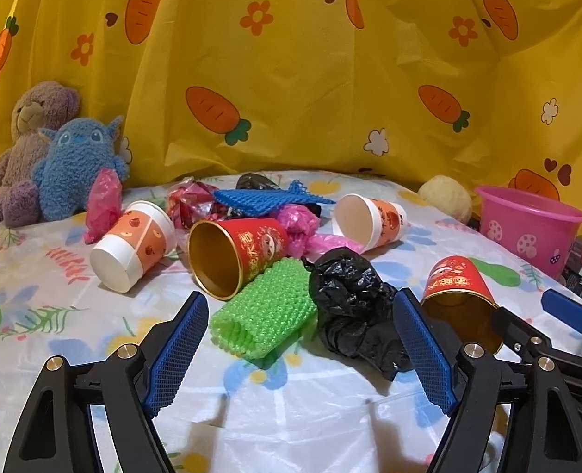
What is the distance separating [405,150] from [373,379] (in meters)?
0.57

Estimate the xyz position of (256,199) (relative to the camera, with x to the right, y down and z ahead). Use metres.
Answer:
(-0.039, -0.041, 0.311)

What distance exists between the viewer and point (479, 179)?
665 millimetres

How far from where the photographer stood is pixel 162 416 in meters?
0.13

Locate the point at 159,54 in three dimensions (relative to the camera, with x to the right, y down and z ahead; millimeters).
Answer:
(-239, -319, 384)

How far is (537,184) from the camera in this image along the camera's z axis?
48.8 cm

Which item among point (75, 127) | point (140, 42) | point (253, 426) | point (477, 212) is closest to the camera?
point (253, 426)

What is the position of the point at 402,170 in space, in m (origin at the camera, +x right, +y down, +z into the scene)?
(0.265, -0.157, 0.622)

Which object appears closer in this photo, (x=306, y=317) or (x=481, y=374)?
(x=481, y=374)

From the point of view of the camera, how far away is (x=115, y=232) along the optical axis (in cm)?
23.4

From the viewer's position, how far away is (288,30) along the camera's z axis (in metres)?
0.45

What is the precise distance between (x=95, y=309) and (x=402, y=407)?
10.37 inches

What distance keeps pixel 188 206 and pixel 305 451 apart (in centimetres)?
30.4

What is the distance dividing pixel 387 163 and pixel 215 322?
0.54m

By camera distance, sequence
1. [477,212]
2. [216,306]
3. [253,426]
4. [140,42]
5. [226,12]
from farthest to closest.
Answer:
[477,212]
[226,12]
[140,42]
[216,306]
[253,426]

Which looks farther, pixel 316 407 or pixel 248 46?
pixel 248 46

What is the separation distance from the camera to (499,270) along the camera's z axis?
0.973 ft

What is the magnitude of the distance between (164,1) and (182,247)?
17.85 inches

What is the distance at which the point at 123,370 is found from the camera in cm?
6.5

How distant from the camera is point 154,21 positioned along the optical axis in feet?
1.17

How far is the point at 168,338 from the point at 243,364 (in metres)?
0.11

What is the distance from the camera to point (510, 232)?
34.1 centimetres

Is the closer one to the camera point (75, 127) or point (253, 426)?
point (253, 426)
